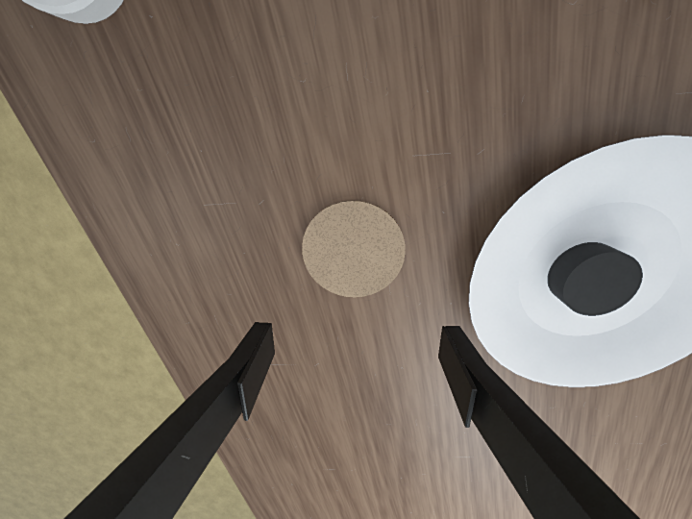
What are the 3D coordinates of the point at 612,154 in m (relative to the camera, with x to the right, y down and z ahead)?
(0.180, -0.071, 0.195)

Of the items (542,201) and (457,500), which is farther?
(457,500)

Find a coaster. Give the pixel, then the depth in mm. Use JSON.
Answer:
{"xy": [353, 248], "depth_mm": 249}

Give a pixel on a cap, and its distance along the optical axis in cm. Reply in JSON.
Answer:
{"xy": [594, 279], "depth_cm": 22.3}

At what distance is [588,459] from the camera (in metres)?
0.338

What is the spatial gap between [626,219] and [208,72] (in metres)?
0.333

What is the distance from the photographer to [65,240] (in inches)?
39.82

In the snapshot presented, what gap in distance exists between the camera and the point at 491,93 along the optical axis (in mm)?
202

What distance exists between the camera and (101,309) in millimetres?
1120

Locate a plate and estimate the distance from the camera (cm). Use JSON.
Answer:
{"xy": [611, 211], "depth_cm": 22.4}

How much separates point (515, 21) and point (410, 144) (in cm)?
9.5

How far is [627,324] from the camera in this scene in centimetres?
26.1

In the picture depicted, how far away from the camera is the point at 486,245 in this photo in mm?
224

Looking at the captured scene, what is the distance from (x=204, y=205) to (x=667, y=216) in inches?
14.50

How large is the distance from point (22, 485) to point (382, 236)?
2669mm

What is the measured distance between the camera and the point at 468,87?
201 millimetres

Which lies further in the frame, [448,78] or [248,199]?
[248,199]

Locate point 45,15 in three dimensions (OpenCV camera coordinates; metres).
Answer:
(-0.207, -0.168, 0.200)

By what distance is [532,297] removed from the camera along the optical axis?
0.257 meters

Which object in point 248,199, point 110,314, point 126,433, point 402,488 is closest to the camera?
point 248,199
